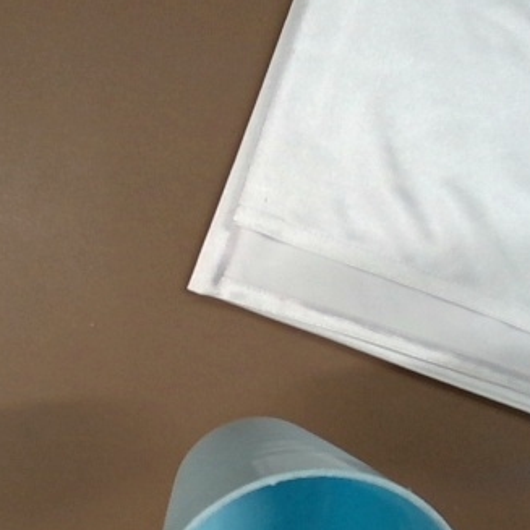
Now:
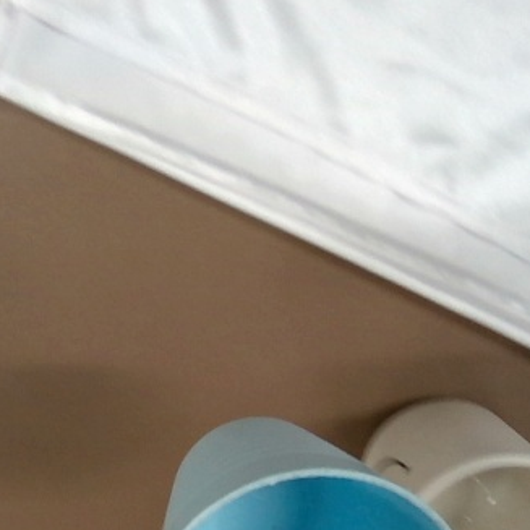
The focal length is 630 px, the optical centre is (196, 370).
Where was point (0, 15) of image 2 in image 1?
[223, 231]
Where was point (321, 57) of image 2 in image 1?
[509, 245]
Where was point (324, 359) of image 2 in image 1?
[523, 503]
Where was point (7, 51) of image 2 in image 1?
[230, 260]
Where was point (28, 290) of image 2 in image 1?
hidden
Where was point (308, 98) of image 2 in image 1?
[500, 279]
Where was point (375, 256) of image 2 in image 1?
out of view
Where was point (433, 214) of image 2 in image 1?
out of view
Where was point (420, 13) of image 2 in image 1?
out of view
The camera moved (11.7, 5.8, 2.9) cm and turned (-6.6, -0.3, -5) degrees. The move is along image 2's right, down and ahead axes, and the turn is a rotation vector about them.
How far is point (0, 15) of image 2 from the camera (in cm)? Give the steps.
Same point in image 1: (223, 231)
Lens distortion: small
Without the rotation = (223, 231) rotated by (6.6, 0.3, 5) degrees = (243, 156)
Parallax in x = 243 - 0 = 243 px
Pixels from centre = 243 - 196 = 47 px
Depth = (focal length · move right - pixels from centre · move ahead) / parallax = (630 · 11.7 - 47 · 2.9) / 243 = (7371 - 136.3) / 243 = 7234.7 / 243 = 29.8 cm
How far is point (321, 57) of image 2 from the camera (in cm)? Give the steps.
Same point in image 1: (509, 245)
Lens distortion: small
Without the rotation = (509, 245) rotated by (6.6, 0.3, 5) degrees = (535, 196)
Parallax in x = 535 - 321 = 214 px
Pixels from centre = 535 - 196 = 339 px
Depth = (focal length · move right - pixels from centre · move ahead) / parallax = (630 · 11.7 - 339 · 2.9) / 214 = (7371 - 983.1) / 214 = 6387.9 / 214 = 29.8 cm
